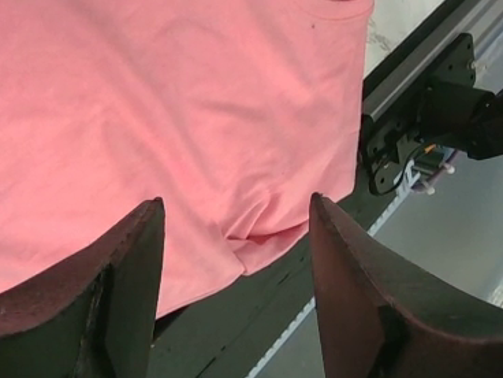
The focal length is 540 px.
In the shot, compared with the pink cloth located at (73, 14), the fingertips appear lower.
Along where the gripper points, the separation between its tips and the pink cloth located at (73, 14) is 149 millimetres.
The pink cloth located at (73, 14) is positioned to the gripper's left.
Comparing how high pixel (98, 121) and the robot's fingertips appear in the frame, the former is higher.
